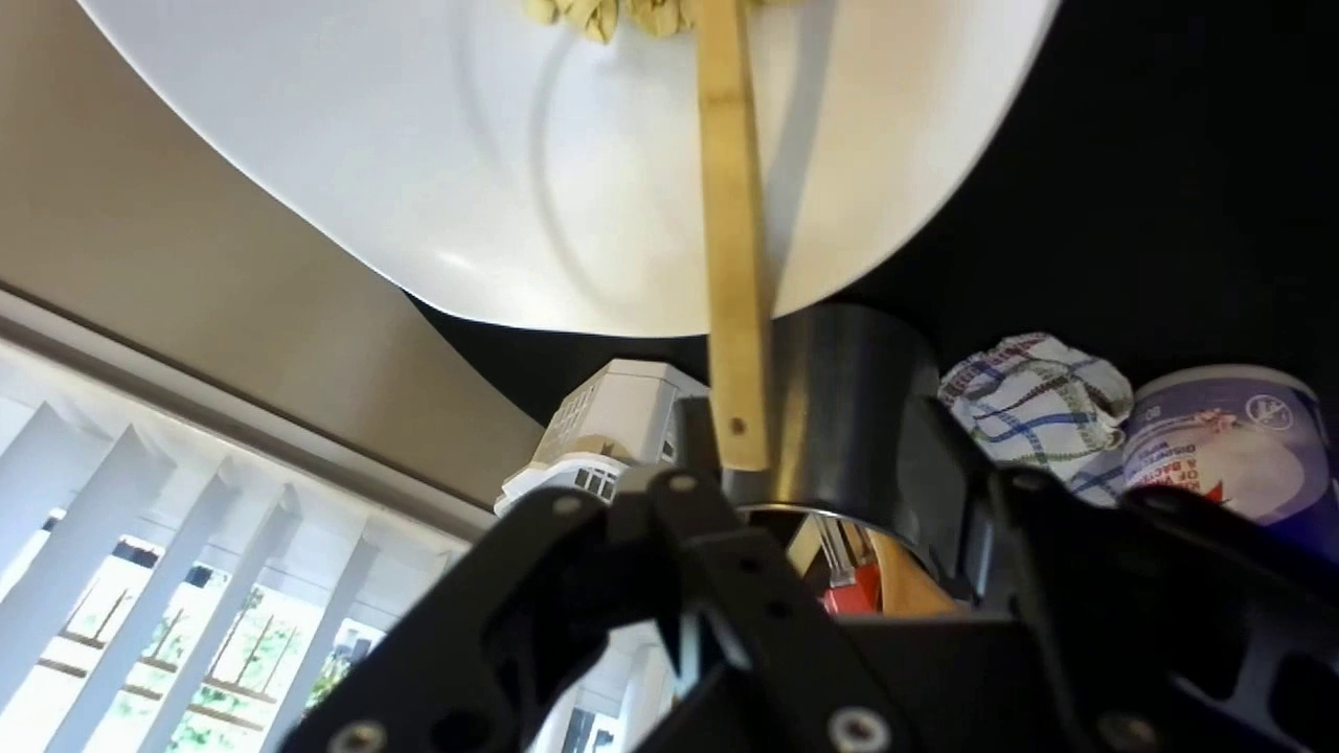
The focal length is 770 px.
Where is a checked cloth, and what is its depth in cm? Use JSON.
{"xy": [1035, 402], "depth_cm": 50.9}
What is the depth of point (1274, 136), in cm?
33.3
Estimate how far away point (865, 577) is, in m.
0.47
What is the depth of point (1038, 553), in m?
0.10
